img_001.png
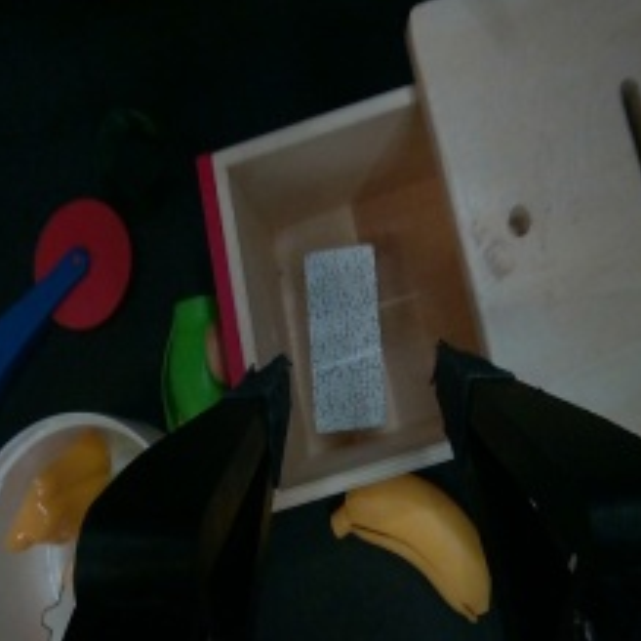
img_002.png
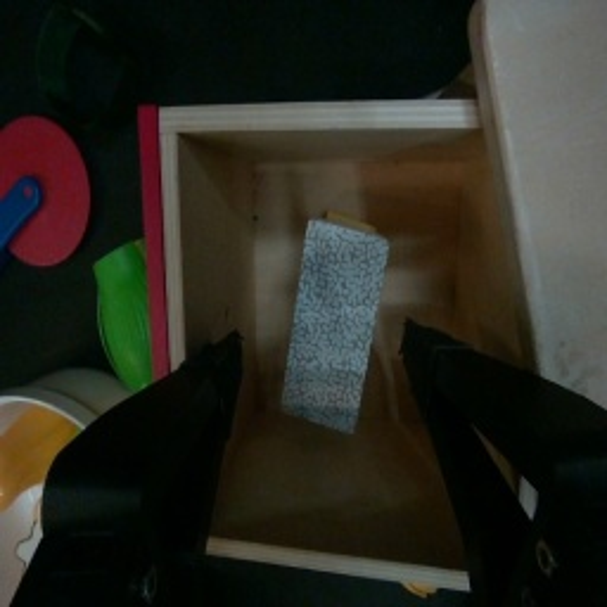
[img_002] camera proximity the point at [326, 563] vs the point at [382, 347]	The point at [326, 563].
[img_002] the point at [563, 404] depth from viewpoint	0.08 metres.
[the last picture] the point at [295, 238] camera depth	0.20 metres.
